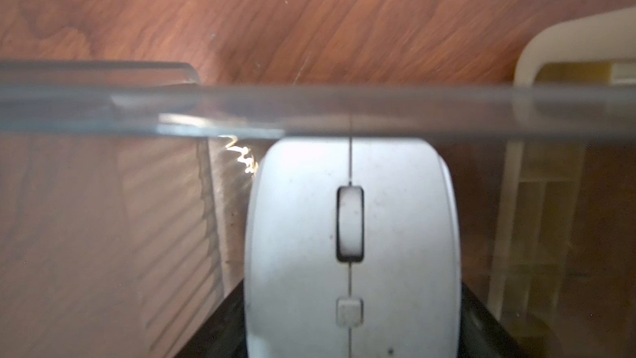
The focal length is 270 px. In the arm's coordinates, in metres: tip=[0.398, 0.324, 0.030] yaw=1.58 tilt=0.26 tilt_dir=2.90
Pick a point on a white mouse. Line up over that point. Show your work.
White mouse: at (341, 275)
Spot straight below the gripper: (354, 262)
Gap right in the image ≈ -0.006 m
Gap up in the image ≈ 0.027 m, after correcting for the viewing angle (in raw pixels, the point is below the landing spot)
Image right, in the arm's axes = (cos(yaw), sin(yaw)) = (cos(1.58), sin(1.58)) = (-0.009, 1.000)
Image up, in the arm's axes = (-sin(yaw), cos(yaw)) = (-1.000, -0.009)
Move = gap right × image right + gap up × image up = -0.006 × (-0.009, 1.000) + 0.027 × (-1.000, -0.009) = (-0.027, -0.006) m
Target = tip + move = (0.398, 0.324) + (-0.027, -0.006) = (0.371, 0.318) m
Distance to move = √((-0.027)² + (-0.006)²) = 0.028 m
Lined up to begin with (within 0.02 m)? 0.028 ≥ 0.02, so no
